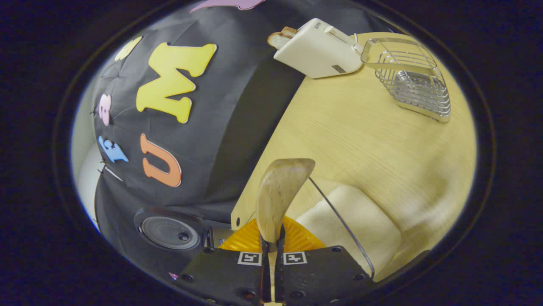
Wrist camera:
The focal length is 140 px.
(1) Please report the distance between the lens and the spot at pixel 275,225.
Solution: around 0.092 m
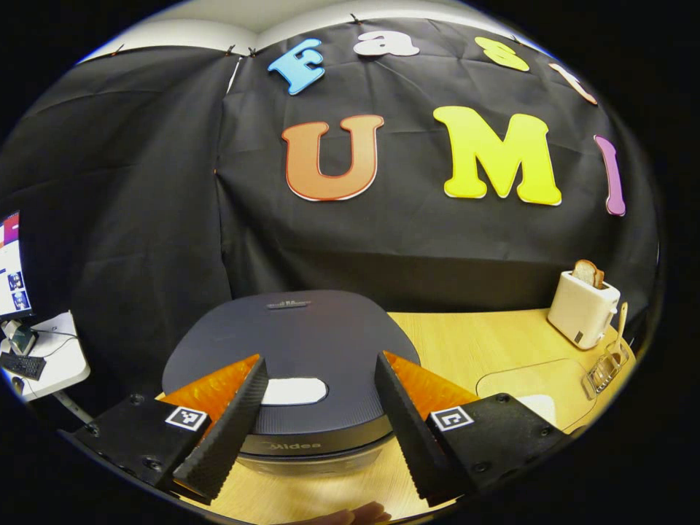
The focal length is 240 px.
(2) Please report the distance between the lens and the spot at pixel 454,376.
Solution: around 0.329 m
